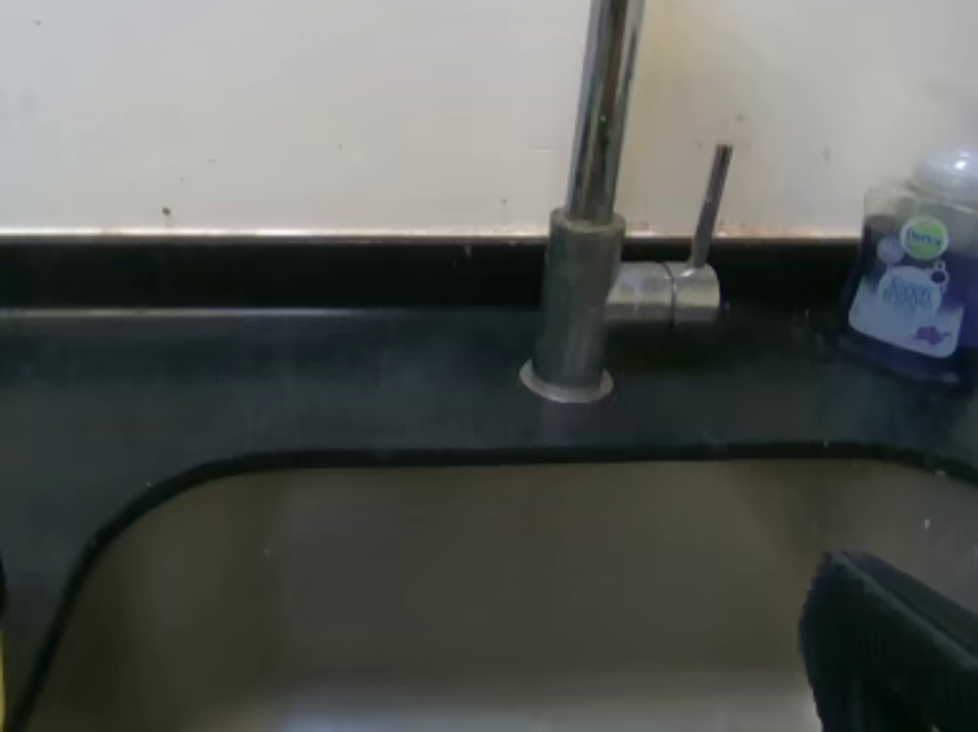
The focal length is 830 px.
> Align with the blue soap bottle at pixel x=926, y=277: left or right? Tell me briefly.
Should be right.
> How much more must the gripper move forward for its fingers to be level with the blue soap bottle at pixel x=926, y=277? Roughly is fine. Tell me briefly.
About 274 millimetres along the axis.
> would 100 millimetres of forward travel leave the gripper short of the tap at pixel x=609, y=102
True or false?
True
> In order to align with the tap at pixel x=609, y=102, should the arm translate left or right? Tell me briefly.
Should be right.
